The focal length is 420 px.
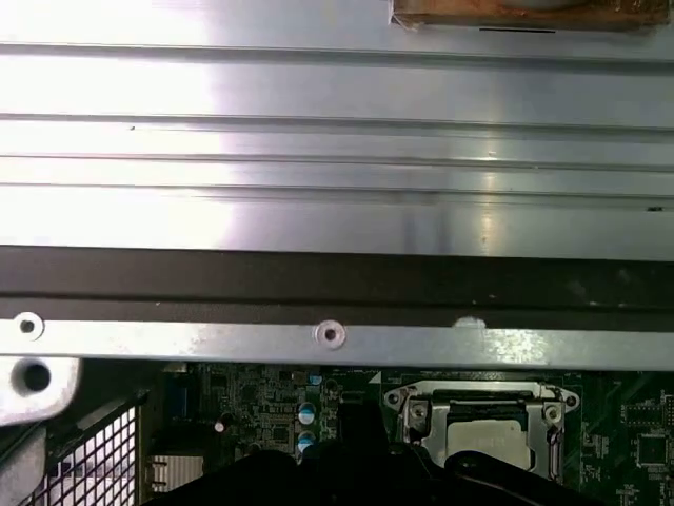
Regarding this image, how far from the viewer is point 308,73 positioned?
0.240m

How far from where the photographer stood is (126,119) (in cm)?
24.0

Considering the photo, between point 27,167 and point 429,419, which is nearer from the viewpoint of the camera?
point 429,419

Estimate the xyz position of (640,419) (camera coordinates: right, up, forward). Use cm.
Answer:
(16.2, -8.6, 21.9)

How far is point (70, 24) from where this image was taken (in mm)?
234

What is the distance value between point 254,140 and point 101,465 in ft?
0.569

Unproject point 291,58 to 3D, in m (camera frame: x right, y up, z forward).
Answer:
(-0.025, 0.115, 0.240)

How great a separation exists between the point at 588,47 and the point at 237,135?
21.2 cm

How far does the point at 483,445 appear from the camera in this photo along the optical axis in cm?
20.9

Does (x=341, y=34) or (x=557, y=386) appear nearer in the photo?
(x=557, y=386)

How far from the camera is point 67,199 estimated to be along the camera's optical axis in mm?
236

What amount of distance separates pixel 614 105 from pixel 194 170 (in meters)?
0.250

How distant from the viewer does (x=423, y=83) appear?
24.2 cm

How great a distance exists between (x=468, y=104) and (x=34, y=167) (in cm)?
25.4

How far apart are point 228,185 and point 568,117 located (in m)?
0.203

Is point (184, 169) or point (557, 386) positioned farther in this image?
point (184, 169)

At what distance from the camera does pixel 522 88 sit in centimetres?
24.3

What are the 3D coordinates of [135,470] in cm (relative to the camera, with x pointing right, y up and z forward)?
(-8.6, -9.2, 17.9)

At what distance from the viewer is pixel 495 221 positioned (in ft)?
0.794

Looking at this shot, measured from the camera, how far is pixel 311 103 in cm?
24.1

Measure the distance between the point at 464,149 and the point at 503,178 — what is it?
29 mm
